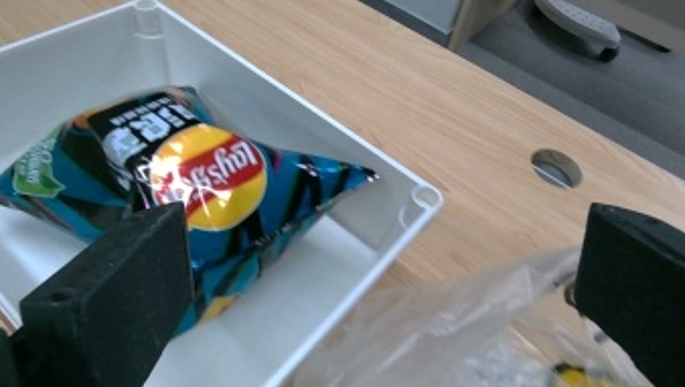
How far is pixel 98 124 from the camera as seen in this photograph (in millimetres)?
233

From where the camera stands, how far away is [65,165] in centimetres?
25.2

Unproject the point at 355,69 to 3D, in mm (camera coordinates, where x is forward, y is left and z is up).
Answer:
(469, -14, 132)

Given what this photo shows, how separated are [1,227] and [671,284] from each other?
0.367 metres

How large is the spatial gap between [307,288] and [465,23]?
56.18 inches

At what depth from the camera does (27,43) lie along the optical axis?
303mm

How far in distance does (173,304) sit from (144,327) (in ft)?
0.037

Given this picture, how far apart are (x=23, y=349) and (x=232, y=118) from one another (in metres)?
0.327

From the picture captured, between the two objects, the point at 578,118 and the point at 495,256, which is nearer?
the point at 495,256

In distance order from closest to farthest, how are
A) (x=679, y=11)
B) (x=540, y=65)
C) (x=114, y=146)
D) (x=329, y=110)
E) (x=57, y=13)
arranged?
(x=114, y=146) < (x=329, y=110) < (x=57, y=13) < (x=679, y=11) < (x=540, y=65)

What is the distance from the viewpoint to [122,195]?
26.6cm

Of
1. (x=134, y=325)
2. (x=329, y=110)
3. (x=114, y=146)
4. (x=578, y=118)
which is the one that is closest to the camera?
(x=134, y=325)

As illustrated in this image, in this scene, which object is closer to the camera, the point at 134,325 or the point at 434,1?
the point at 134,325

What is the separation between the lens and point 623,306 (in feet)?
0.268

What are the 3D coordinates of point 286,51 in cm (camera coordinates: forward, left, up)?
(47.2, 6.0, 15.3)

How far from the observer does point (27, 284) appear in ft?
0.897

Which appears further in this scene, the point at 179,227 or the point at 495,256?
the point at 495,256

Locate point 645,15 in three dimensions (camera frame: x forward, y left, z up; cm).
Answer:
(116.5, -81.0, 47.8)

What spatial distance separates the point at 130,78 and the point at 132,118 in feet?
0.571

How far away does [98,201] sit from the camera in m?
0.264

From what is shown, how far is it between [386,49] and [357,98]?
9.7cm

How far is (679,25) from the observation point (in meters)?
1.132

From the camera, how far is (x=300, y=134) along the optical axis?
1.057ft
